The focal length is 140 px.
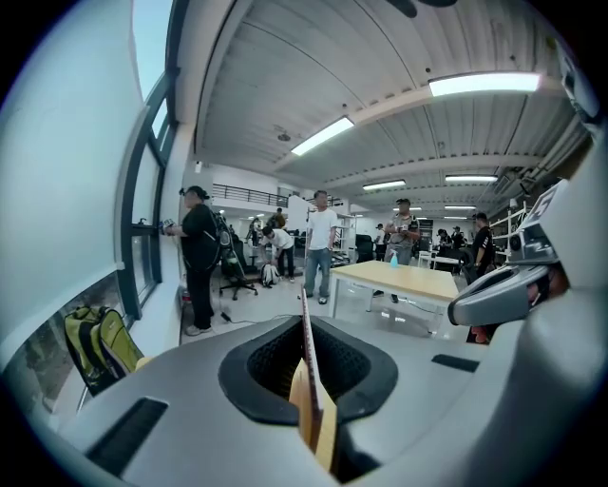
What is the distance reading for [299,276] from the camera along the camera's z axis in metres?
3.483

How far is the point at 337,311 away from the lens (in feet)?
6.282

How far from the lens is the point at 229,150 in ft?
8.442

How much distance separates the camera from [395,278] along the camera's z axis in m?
1.011

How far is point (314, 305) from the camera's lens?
6.690ft

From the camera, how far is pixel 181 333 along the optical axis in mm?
1030

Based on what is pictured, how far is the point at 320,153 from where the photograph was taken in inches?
108.54

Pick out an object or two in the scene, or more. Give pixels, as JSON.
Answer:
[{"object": "card stand", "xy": [305, 306]}]

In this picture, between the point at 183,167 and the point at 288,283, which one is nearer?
the point at 183,167

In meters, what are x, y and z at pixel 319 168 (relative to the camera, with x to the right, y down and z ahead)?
(0.441, -2.048, 3.459)

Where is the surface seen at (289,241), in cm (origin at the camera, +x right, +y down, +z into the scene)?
(-28.6, -13.3, 304.1)

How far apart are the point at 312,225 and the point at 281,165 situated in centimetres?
198.8

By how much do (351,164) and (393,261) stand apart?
271.1cm

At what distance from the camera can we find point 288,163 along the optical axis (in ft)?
9.888

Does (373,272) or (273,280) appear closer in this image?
(373,272)

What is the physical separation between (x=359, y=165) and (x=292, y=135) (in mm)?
1820

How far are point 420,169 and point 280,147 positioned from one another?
10.039 feet

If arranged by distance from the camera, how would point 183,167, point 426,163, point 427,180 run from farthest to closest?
point 427,180
point 426,163
point 183,167
